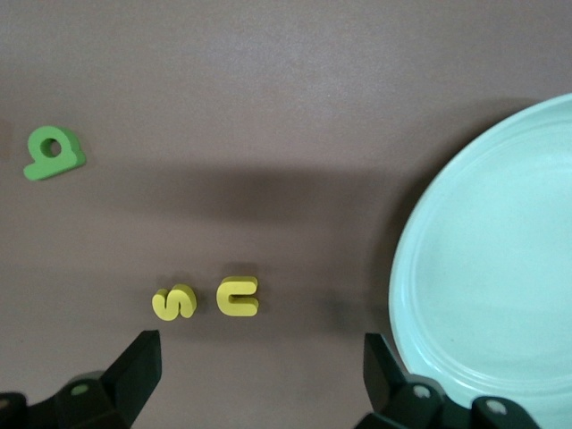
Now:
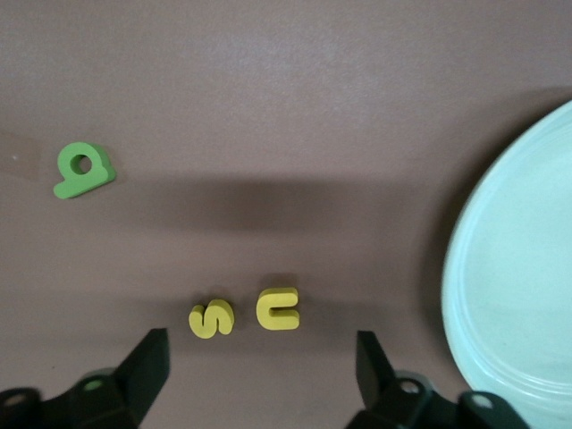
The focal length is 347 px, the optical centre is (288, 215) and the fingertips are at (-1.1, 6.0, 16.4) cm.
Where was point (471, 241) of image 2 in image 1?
[423, 241]
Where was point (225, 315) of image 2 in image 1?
[187, 300]
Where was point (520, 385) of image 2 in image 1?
[464, 379]
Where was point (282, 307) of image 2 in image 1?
[241, 294]
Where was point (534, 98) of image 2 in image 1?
[489, 108]
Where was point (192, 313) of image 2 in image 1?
[156, 296]
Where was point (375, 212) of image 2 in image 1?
[334, 208]
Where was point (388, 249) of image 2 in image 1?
[344, 244]
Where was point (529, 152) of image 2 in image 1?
[481, 159]
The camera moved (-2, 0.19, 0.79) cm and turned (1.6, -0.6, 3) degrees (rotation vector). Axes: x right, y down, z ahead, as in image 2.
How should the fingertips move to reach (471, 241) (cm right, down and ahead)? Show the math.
In image 1: (423, 241)
Lens distortion: small
Without the rotation = (423, 241) rotated by (-1.6, 0.6, -3) degrees = (429, 244)
Shift in x = 429 − 471 = -42 px
Pixels from centre = 429 − 288 = 141 px
Depth = (focal length × move right − pixels from centre × move ahead) ÷ shift = (347 × (-2) − 141 × 0.79) ÷ (-42) = (-694 − 111.39) ÷ (-42) = -805.39 ÷ (-42) = 19.2 cm
Right of the camera = (x − centre x) × depth ÷ focal length = (471 − 288) × 19.2 ÷ 347 = 10.1 cm
Down from the camera = (y − centre y) × depth ÷ focal length = (241 − 215) × 19.2 ÷ 347 = 1.4 cm
Offset = (right, down, depth) − fingertips = (10.1, 1.4, 19.2) − (-1.1, 6.0, 16.4) = (11.2, -4.6, 2.8) cm
Between the fingers? no
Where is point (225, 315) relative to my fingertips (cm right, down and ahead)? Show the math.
In image 1: (187, 300)
Lens distortion: small
Without the rotation = (187, 300) rotated by (-1.6, 0.6, -3) degrees = (195, 315)
Shift in x = 195 − 225 = -30 px
Pixels from centre = 195 − 288 = -93 px
Depth = (focal length × move right − pixels from centre × move ahead) ÷ shift = (347 × (-2) − (-93) × 0.79) ÷ (-30) = (-694 − (-73.47)) ÷ (-30) = -620.53 ÷ (-30) = 20.7 cm
Right of the camera = (x − centre x) × depth ÷ focal length = (225 − 288) × 20.7 ÷ 347 = -3.8 cm
Down from the camera = (y − centre y) × depth ÷ focal length = (315 − 215) × 20.7 ÷ 347 = 6.0 cm
Offset = (right, down, depth) − fingertips = (-3.8, 6.0, 20.7) − (-1.1, 6.0, 16.4) = (-2.7, 0.0, 4.3) cm
Between the fingers? no
